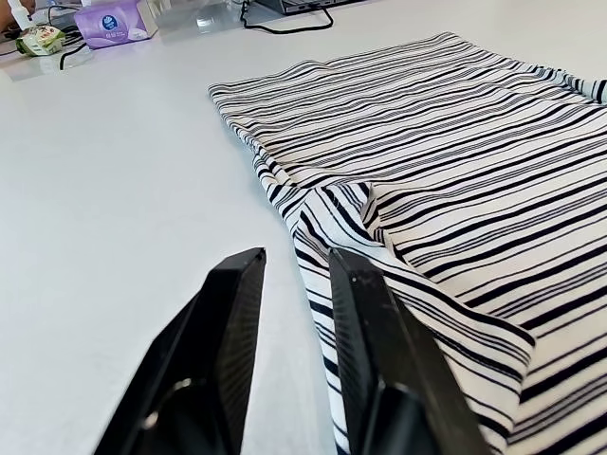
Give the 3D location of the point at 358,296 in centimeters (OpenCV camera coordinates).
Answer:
(1.3, 1.2, 6.7)

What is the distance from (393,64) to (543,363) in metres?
0.346

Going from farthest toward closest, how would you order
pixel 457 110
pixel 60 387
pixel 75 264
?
pixel 457 110 > pixel 75 264 > pixel 60 387

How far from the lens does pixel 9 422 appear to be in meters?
0.117

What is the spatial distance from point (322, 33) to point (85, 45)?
48.9 centimetres

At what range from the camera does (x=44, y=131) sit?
316mm

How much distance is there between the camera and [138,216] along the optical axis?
201mm

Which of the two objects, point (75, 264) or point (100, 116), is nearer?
point (75, 264)

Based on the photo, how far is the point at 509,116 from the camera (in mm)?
238

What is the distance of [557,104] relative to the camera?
0.242 meters

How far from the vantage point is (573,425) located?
0.097m

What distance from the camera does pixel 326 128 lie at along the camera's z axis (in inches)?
9.91

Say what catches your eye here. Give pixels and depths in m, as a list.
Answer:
- purple tissue pack (115, 21): 0.532 m

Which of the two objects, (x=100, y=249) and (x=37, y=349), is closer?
(x=37, y=349)

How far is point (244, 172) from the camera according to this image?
0.224m

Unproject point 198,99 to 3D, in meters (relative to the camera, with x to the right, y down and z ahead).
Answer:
(-0.122, -0.165, 0.329)

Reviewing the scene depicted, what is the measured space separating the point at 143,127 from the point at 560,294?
355mm

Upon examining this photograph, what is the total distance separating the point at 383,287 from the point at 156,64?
20.55 inches
